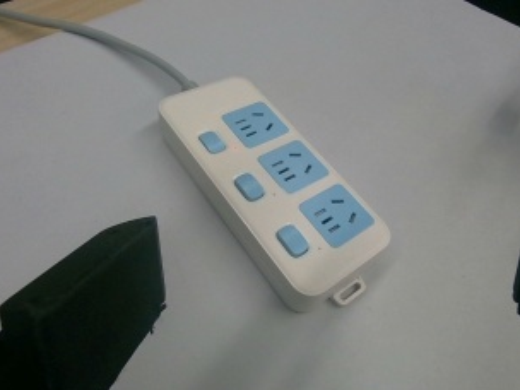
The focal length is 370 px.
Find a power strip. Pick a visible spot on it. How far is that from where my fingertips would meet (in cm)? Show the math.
Where the fingertips would meet: pixel (336, 230), depth ≈ 11.4 cm
Power strip: pixel (310, 233), depth ≈ 20.8 cm
Ahead = object depth - fingertip depth = 20.8 - 11.4 = 9.4 cm
Right of the fingertips ≈ -0.6 cm
Down from the fingertips ≈ 0.8 cm
Straight-line distance = √(ahead² + right² + down²) = √(9.4² + (-0.6)² + 0.8²) = 9.5 cm
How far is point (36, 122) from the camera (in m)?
0.25
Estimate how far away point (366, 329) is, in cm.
21.4
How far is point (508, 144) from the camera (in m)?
0.33
